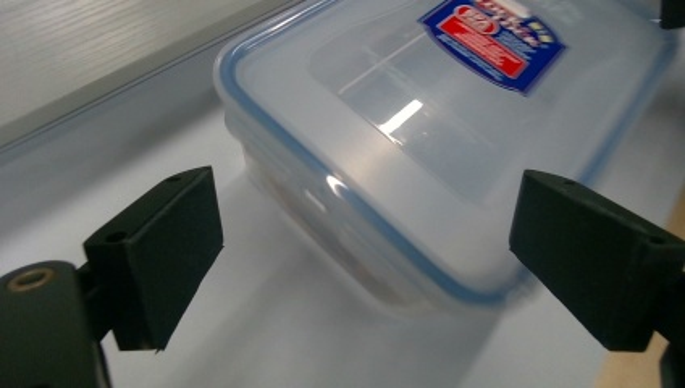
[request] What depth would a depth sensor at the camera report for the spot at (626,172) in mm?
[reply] 219 millimetres
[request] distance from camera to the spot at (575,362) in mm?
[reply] 158 millimetres
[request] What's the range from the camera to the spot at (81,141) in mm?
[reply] 167 millimetres
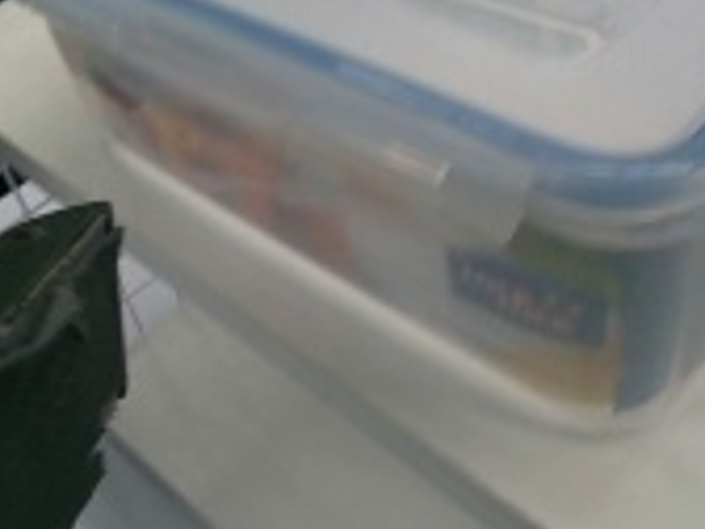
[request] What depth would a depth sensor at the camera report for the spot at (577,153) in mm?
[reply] 126 millimetres
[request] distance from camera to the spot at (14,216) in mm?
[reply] 580 millimetres
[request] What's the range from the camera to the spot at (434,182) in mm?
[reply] 142 millimetres
